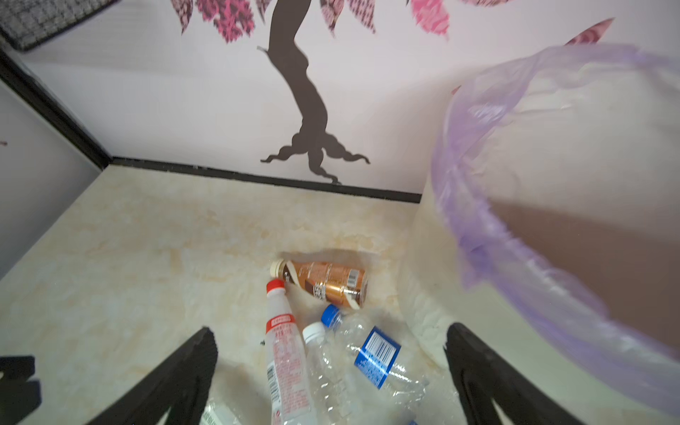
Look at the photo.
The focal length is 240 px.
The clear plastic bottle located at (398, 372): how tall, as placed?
2 inches.
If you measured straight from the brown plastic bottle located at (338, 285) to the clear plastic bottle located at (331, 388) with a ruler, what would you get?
5 inches.
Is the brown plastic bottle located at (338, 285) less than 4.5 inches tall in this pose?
Yes.
